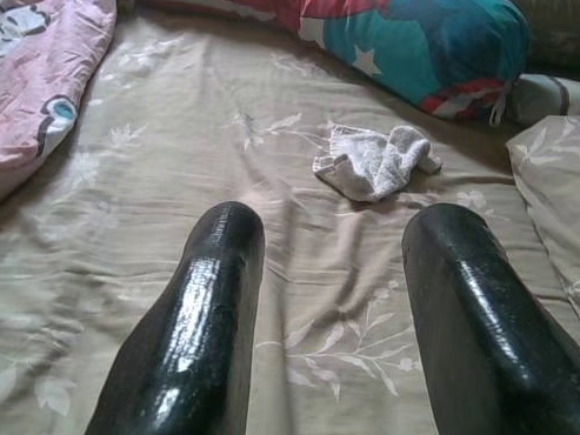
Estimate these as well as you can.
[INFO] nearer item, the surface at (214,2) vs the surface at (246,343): The surface at (246,343)
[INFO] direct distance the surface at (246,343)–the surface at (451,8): 74.6 cm
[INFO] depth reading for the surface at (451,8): 69.5 cm
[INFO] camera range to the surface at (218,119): 73.2 cm
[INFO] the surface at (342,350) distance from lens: 46.8 cm
